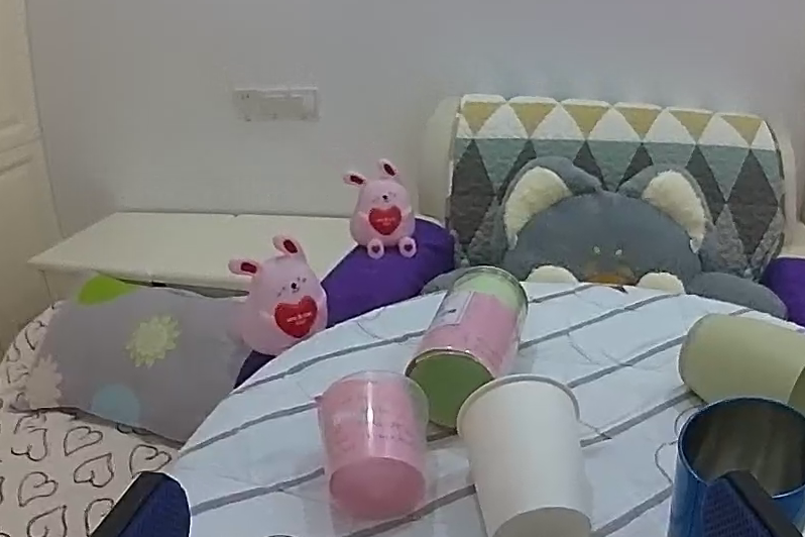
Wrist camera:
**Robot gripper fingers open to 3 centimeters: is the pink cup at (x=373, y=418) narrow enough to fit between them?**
No.

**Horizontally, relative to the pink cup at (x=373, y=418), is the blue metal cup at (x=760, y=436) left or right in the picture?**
Right.

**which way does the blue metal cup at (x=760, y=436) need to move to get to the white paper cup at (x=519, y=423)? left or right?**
Left.

